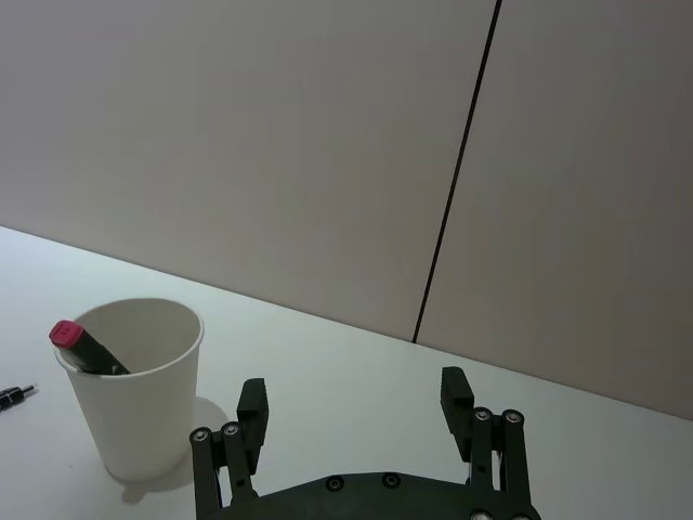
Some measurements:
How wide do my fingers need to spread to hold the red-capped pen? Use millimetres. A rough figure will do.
approx. 23 millimetres

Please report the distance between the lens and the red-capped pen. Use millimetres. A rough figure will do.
approx. 280 millimetres

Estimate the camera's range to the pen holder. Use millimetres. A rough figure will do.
approx. 316 millimetres

